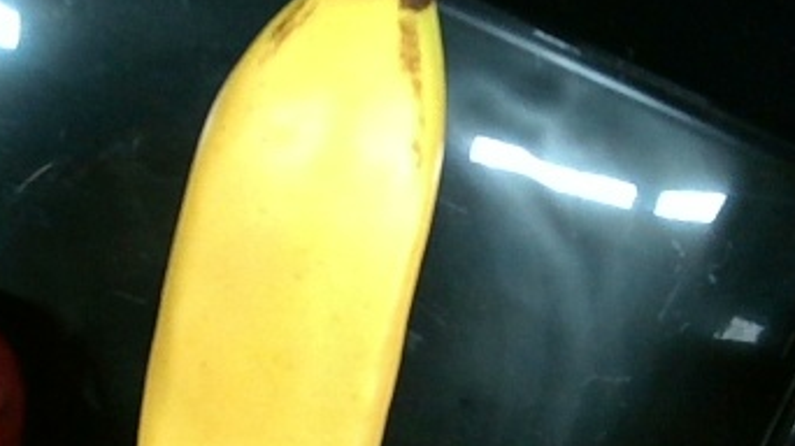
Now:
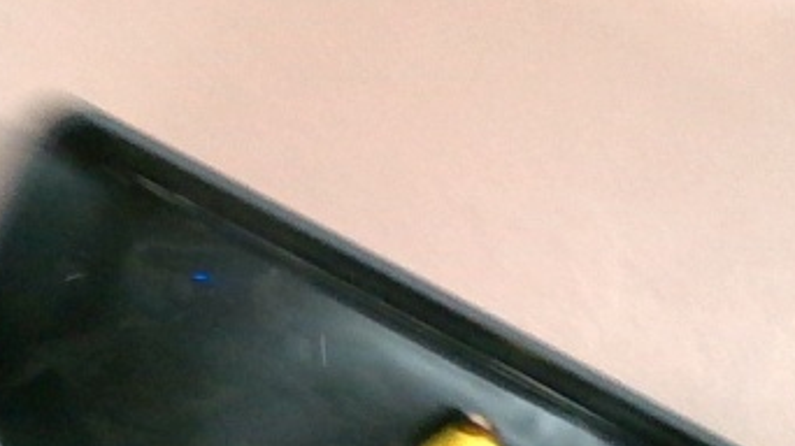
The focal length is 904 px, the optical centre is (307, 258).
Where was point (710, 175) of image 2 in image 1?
out of view
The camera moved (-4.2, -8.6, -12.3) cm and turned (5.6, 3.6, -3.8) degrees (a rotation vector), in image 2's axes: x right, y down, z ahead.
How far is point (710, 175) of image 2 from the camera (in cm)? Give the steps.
Match in image 1: out of view, so can't triangulate
Estimated depth ≈ 37.6 cm
